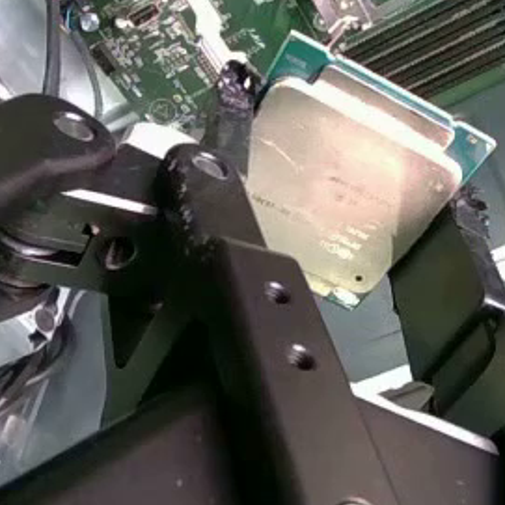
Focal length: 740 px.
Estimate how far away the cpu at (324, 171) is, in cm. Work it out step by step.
Real size ≈ 4.0 cm
Opposite edges: (253, 131), (425, 227)
Apparent size = √((425 − 253)² + (227 − 131)²) = 197 px
Distance = focal length × real size ÷ apparent size = 740 × 4.0 ÷ 197 = 15.0 cm
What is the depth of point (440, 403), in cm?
12.1
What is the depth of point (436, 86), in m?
0.327
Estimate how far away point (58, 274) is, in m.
0.109
